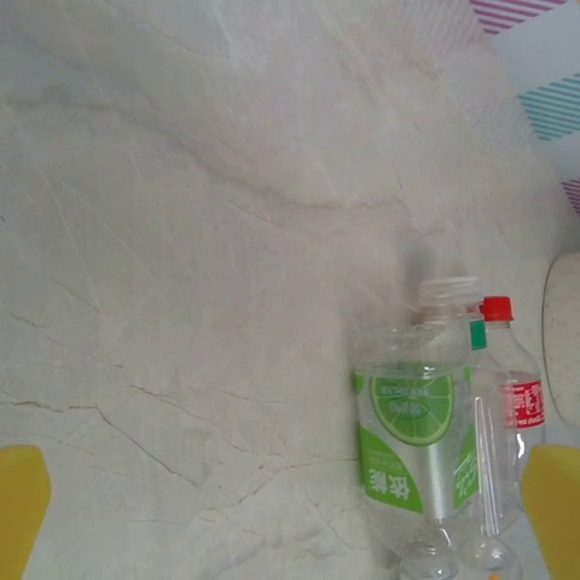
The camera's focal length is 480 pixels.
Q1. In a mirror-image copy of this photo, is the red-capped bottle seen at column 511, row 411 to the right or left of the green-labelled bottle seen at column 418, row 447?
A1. left

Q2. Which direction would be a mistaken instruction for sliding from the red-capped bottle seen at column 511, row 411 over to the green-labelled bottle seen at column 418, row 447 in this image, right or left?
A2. right

